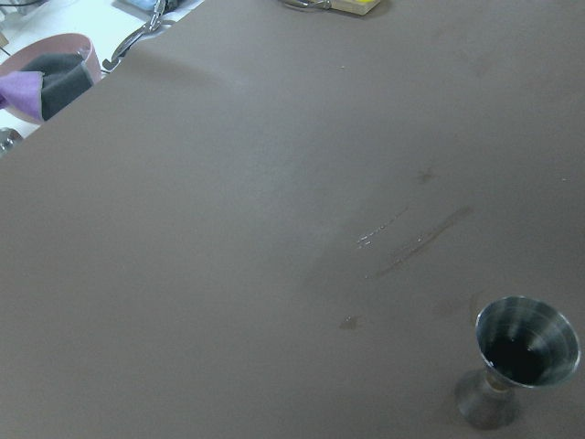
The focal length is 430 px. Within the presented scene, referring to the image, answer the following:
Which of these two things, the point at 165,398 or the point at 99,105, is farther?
the point at 99,105

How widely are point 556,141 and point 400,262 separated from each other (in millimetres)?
222

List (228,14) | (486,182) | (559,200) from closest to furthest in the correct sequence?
1. (559,200)
2. (486,182)
3. (228,14)

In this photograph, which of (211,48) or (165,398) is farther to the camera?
(211,48)

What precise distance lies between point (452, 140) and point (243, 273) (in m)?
0.28

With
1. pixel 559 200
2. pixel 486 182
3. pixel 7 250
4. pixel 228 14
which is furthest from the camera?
pixel 228 14

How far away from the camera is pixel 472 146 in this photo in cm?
47.1

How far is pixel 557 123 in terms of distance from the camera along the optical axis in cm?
46.3

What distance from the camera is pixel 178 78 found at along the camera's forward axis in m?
0.74

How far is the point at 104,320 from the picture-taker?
0.44m

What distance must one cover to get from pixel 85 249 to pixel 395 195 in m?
0.37

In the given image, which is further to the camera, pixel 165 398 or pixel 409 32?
pixel 409 32

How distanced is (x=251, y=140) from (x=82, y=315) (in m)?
0.30

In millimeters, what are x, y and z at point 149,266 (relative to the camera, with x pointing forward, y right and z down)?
(470, -159, 49)

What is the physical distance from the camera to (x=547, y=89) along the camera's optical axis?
50.2 centimetres

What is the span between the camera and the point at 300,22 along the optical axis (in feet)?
2.46

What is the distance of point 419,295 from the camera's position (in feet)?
1.22

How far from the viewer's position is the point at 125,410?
0.37 m

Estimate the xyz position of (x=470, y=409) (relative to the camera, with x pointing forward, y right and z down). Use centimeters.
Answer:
(30.3, 12.7, 13.4)

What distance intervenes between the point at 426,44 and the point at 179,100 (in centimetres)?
39.2

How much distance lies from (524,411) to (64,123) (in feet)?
2.54

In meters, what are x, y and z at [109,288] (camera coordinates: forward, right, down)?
(0.463, -0.200, 0.072)

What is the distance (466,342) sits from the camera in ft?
1.10
